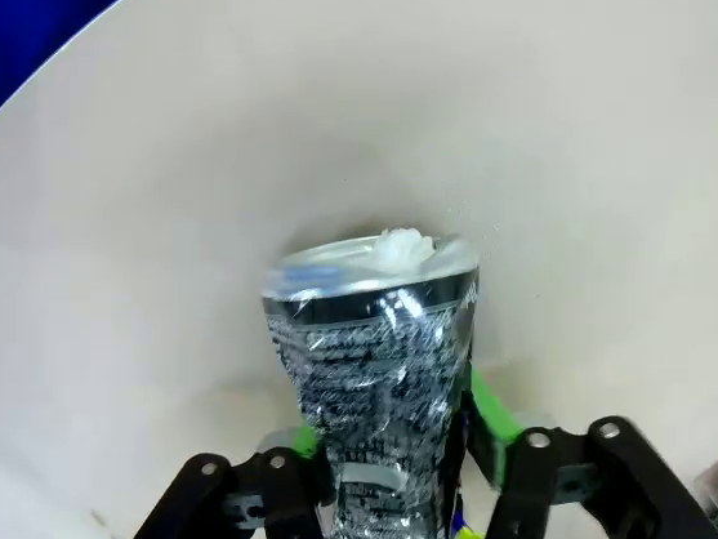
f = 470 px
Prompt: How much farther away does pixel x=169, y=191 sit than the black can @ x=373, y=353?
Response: 0.039 m

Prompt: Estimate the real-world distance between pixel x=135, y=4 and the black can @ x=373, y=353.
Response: 0.140 m

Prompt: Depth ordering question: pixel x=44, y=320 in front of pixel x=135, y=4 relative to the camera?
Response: no

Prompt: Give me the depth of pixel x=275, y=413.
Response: 0.156 m

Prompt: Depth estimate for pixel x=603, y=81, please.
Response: 0.133 m

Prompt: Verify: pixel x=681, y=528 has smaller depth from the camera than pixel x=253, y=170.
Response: yes

